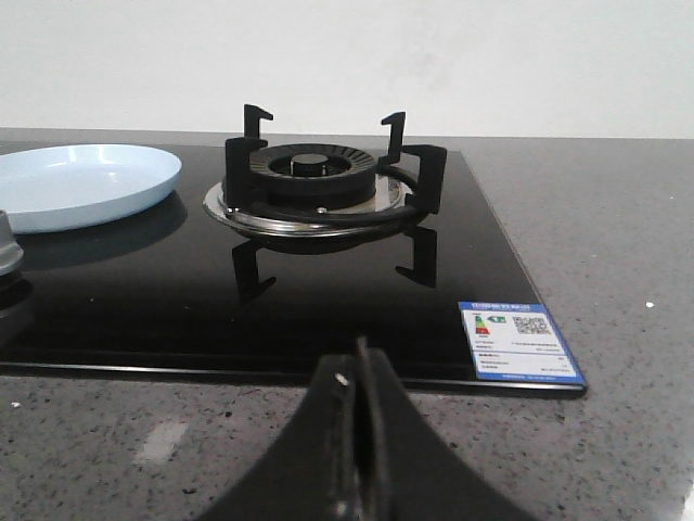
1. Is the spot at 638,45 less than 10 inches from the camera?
no
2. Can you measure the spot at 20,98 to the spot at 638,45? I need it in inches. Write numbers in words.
thirty-one inches
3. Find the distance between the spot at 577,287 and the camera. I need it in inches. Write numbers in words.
thirteen inches
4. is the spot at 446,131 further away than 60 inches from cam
no
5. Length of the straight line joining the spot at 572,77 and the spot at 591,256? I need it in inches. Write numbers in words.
fifteen inches
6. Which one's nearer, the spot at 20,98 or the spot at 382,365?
the spot at 382,365
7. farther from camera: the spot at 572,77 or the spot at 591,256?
the spot at 572,77
